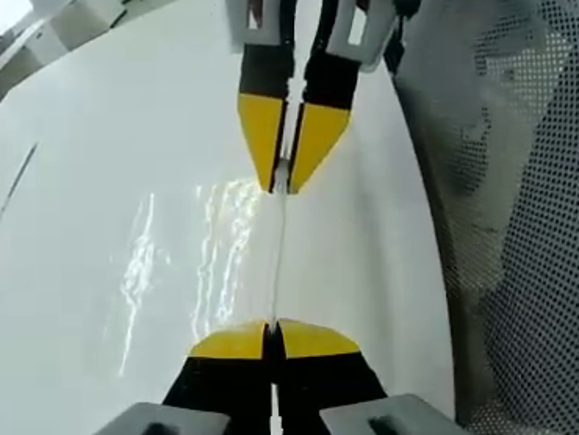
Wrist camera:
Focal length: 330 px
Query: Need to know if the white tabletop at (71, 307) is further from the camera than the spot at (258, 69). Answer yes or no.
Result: Yes.
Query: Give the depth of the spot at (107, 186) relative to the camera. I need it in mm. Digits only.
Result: 336
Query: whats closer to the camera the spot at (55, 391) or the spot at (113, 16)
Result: spot at (55, 391)
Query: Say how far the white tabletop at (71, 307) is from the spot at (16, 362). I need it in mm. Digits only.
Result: 112
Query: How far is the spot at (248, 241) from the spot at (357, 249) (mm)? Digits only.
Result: 83
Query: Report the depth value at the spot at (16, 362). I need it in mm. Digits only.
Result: 240
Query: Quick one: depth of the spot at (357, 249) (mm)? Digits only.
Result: 224
